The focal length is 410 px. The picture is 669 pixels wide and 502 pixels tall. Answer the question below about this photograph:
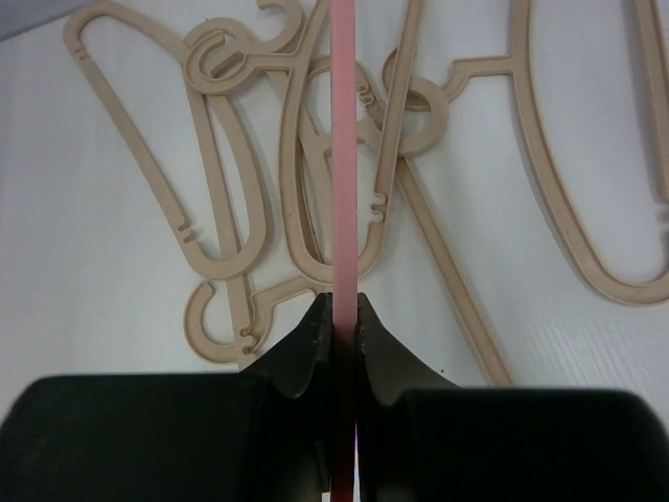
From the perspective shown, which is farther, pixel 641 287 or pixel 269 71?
pixel 269 71

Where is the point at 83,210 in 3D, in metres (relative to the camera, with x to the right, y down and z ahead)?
(-0.261, -0.042, 0.411)

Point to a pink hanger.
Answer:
(345, 158)

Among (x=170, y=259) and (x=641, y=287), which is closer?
(x=641, y=287)

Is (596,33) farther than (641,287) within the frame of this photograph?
Yes

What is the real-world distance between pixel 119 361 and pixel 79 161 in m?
0.225

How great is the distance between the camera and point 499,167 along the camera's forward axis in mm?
334

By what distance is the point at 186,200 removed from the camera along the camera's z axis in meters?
0.388

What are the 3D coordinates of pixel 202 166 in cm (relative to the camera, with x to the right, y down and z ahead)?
(-13.4, -8.3, 39.6)

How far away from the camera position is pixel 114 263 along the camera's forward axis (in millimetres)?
385

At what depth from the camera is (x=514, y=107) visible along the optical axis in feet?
1.140

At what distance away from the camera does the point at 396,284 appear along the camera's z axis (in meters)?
0.322

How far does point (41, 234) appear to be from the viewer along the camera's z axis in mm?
414

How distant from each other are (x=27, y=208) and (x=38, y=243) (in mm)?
47

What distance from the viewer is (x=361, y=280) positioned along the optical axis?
0.328 meters

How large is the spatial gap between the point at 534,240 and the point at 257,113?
0.277m

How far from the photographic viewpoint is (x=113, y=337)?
36.2cm

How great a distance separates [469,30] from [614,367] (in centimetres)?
31.1
